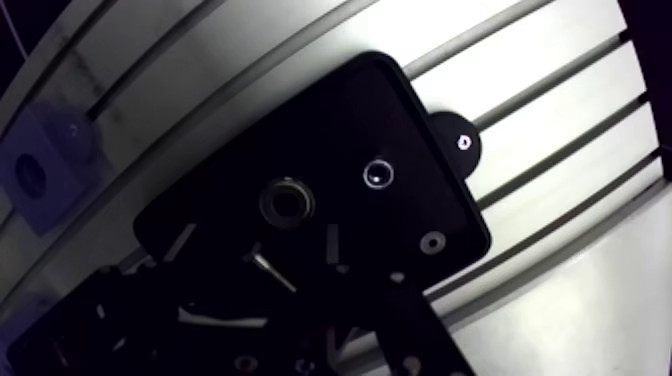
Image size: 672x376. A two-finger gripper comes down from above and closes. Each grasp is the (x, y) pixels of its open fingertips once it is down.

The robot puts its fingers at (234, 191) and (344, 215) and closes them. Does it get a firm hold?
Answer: Yes

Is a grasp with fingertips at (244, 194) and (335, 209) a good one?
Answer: Yes

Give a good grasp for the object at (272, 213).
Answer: [[246, 185], [332, 215]]

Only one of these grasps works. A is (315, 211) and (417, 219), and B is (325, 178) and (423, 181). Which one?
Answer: B

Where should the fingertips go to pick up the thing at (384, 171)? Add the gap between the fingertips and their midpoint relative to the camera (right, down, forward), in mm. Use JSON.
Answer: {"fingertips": [[344, 169], [407, 168]], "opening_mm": 38, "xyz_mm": [26, -18, 226]}

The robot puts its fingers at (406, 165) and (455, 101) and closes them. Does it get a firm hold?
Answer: Yes

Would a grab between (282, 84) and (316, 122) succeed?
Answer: No

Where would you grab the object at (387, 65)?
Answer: [[421, 169], [466, 147]]

